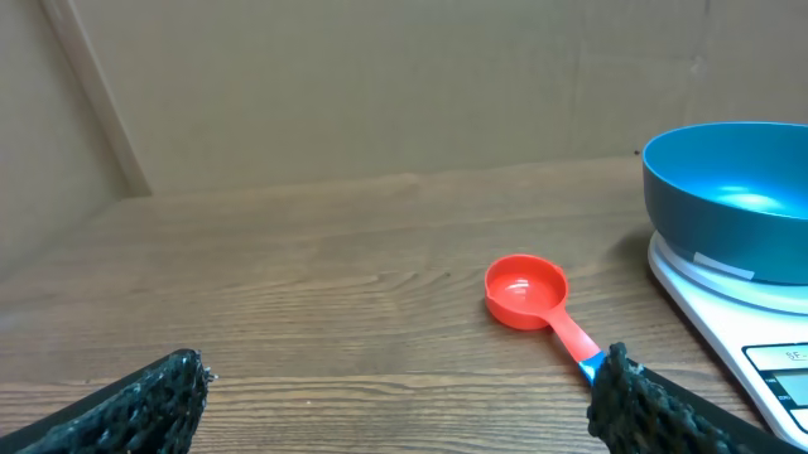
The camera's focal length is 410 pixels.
Which half of the picture would contain the blue bowl at <725, 174>, right or left, after a flip that keeps the left and right edges where they are?
1. right
2. left
1.
Suppose the white scale at <748, 314> gets bumped leftward in the photo. Does that move it toward the centre?
1. no
2. yes
2.
